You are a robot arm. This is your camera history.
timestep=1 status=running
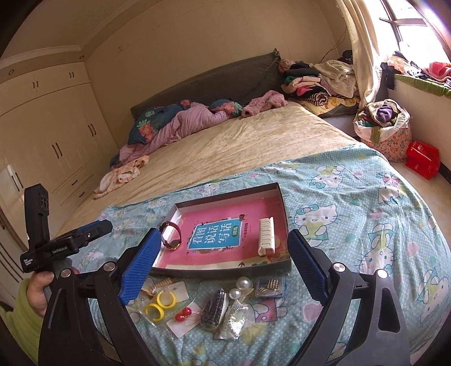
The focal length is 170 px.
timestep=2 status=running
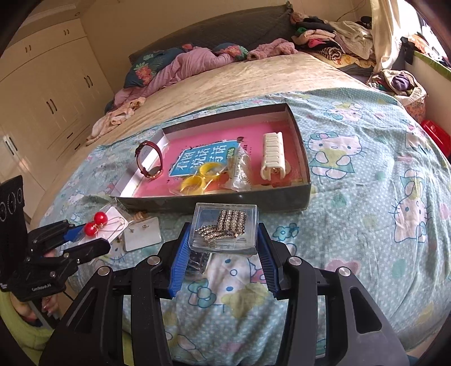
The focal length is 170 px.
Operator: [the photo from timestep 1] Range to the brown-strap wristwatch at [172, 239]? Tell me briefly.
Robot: Estimated at 41.7 centimeters.
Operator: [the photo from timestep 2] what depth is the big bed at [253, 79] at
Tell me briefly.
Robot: Estimated at 64.5 centimeters.
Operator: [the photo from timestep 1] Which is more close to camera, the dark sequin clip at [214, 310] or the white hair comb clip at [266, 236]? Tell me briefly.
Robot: Looks like the dark sequin clip.
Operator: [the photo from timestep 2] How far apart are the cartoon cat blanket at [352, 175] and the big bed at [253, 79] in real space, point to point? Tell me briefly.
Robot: Around 64.6 centimeters, point to point.
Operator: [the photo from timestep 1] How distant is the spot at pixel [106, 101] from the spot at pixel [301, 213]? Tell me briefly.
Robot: ~315.8 centimeters
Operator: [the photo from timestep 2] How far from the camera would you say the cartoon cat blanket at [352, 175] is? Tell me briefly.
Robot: I'd estimate 18.0 centimeters.
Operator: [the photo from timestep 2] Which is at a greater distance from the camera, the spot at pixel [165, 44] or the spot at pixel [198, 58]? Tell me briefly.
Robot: The spot at pixel [165, 44] is the farther one.
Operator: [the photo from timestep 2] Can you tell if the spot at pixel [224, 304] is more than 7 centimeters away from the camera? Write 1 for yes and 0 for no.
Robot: 1
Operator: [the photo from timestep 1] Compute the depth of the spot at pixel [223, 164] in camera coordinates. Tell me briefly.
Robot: Looks like 72.2 centimeters.
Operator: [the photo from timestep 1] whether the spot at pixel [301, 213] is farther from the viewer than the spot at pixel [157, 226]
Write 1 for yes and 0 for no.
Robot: 0
